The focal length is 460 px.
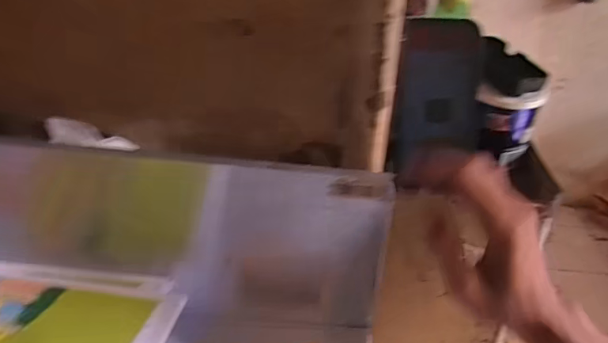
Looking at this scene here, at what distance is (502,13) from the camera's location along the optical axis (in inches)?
69.18

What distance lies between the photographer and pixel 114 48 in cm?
36.3

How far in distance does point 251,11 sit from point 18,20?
0.551 ft

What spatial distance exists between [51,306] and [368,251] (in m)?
0.275

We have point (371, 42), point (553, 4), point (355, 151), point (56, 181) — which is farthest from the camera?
point (553, 4)

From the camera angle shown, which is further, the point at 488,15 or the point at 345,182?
the point at 488,15

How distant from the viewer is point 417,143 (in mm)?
456

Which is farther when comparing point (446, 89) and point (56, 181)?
point (56, 181)

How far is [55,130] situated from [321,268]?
0.260 metres

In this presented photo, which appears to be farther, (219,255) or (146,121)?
(219,255)

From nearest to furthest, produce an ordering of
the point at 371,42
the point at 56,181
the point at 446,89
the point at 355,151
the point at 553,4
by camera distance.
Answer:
the point at 371,42 < the point at 355,151 < the point at 446,89 < the point at 56,181 < the point at 553,4

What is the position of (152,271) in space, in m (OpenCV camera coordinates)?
(-0.138, 0.094, 0.446)

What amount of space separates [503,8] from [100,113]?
5.766 feet

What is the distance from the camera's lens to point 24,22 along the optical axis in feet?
1.185

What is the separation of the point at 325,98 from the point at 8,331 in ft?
0.974

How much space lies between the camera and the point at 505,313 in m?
0.283

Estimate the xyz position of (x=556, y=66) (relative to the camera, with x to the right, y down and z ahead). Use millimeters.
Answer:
(1082, -448, 1851)

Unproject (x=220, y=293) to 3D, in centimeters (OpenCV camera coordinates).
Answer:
(-8.2, 12.4, 47.2)

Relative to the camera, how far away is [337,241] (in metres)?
0.468

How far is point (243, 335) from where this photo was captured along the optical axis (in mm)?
463

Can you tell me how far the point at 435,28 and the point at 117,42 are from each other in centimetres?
27.8

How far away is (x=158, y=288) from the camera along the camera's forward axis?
0.419 m

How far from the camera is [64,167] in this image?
1.667 ft
